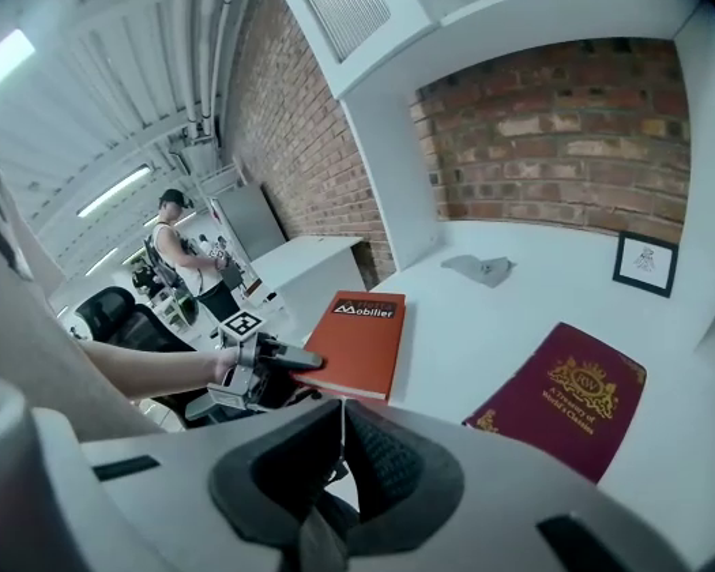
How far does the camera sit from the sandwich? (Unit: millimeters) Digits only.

No sandwich visible.

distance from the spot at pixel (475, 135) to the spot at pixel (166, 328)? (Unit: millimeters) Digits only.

1590

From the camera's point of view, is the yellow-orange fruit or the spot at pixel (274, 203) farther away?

Yellow-orange fruit not found.

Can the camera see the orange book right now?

Yes.

